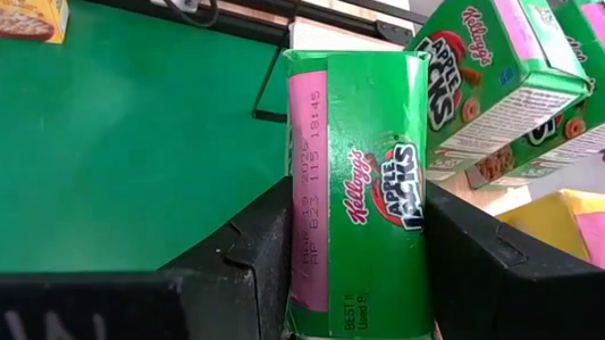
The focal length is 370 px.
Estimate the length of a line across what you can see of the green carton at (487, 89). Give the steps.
Real size ≈ 8.0 cm
Opposite edges: (438, 7), (516, 137)
Size in pixels = sqrt((516 - 438)^2 + (137 - 7)^2) = 152 px
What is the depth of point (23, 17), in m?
0.326
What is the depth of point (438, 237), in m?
0.081
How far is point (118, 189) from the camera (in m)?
0.320
